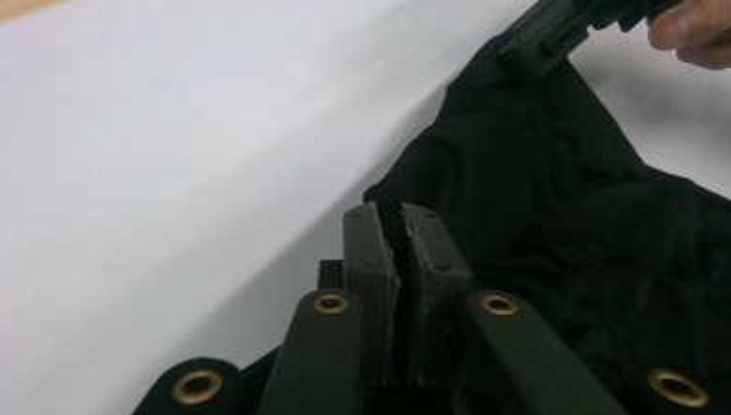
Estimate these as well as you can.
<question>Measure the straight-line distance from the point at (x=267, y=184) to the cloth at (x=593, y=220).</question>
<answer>Approximately 15.3 cm.</answer>
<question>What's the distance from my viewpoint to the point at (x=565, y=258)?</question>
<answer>17.6 cm, roughly.</answer>
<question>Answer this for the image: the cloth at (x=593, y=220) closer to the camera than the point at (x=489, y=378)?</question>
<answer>no</answer>
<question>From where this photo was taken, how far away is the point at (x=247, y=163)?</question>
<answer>Roughly 21.0 cm from the viewpoint.</answer>
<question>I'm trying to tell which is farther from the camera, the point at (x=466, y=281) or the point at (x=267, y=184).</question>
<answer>The point at (x=267, y=184) is the more distant one.</answer>
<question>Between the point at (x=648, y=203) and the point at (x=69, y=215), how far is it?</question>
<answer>I'd say 26.6 cm.</answer>
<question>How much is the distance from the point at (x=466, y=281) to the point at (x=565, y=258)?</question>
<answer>Around 11.8 cm.</answer>
